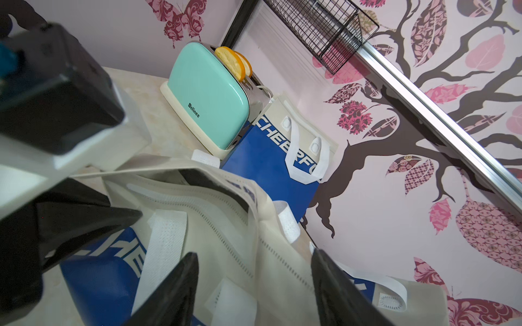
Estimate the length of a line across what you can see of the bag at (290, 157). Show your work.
True size ≈ 18.0 cm
Edges: (250, 129), (320, 178)
Apparent size = √((320 − 250)² + (178 − 129)²) = 85 px
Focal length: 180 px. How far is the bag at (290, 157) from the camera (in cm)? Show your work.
Depth = focal length × true size / apparent size = 180 × 18.0 / 85 = 38.1 cm
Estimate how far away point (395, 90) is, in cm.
41.5
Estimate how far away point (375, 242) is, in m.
0.511
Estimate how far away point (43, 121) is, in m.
0.064
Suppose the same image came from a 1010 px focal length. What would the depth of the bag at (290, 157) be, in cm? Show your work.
Depth = focal length × true size / apparent size = 1010 × 18.0 / 85 = 213.9 cm
